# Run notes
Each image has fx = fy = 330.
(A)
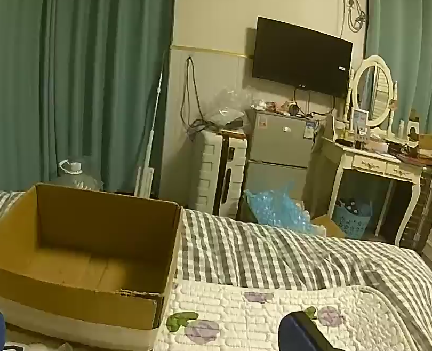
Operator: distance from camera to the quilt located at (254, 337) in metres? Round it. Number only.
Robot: 0.4
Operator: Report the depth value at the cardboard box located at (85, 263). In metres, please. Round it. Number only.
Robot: 0.4
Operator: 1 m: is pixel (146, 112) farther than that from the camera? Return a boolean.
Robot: True
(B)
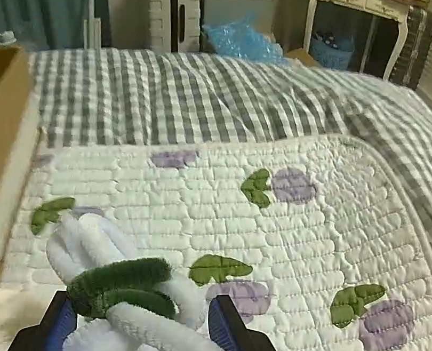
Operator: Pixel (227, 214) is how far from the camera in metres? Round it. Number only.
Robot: 0.3
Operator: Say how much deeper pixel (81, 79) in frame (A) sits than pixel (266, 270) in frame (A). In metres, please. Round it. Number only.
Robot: 1.6
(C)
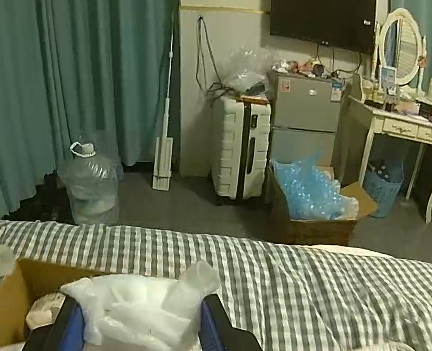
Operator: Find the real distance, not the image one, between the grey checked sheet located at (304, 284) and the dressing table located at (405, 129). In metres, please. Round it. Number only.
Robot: 1.7
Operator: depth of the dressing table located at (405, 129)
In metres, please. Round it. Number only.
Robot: 1.7
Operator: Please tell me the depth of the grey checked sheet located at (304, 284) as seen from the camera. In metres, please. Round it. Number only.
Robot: 0.5
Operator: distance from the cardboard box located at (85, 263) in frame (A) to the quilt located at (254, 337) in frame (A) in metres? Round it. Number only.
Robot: 0.3
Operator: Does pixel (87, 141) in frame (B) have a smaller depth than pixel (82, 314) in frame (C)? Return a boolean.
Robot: False
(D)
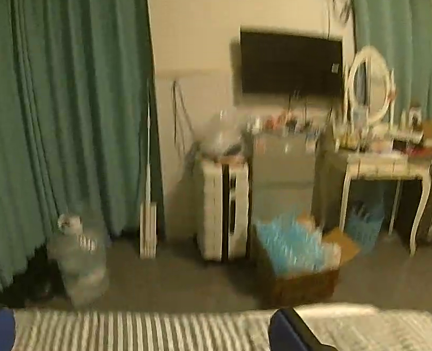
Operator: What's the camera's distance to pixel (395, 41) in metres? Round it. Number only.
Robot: 2.0
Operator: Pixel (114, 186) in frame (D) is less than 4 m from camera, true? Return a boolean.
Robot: True
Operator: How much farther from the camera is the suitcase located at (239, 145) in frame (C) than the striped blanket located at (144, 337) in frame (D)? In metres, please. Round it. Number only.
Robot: 1.3
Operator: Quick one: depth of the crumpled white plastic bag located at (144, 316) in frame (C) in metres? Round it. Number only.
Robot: 0.1
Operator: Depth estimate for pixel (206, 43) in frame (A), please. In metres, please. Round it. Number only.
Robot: 2.1
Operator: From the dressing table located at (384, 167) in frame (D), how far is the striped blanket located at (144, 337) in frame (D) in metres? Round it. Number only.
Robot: 1.8
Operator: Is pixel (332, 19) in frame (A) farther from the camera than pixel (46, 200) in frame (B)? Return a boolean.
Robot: True
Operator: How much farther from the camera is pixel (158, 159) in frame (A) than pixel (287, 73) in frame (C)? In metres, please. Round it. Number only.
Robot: 0.6
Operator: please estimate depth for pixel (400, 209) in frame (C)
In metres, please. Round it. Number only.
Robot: 2.1
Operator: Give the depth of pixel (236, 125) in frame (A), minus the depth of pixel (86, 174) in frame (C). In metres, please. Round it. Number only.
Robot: 0.4
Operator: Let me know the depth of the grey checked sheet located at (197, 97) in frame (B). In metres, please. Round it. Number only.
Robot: 0.4
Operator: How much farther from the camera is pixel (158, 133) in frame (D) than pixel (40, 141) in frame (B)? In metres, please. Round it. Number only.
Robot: 1.8
